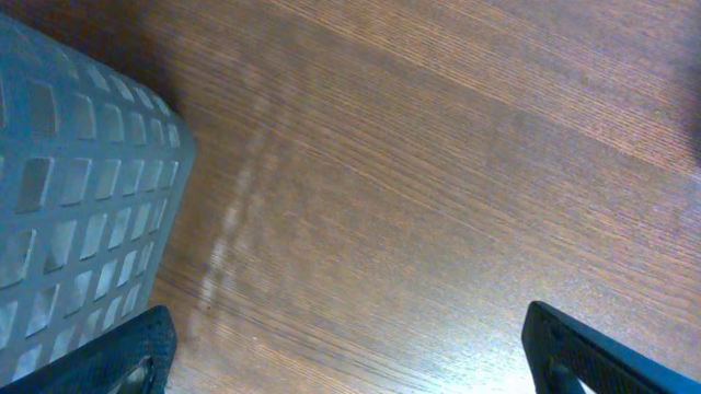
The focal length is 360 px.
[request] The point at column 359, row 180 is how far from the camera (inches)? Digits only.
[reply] 11.9
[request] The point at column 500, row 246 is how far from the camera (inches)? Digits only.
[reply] 11.6
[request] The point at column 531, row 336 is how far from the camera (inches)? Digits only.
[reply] 3.6
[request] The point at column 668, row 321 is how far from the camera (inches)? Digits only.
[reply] 11.3
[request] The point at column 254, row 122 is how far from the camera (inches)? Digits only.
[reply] 12.1
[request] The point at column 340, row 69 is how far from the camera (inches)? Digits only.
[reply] 11.7
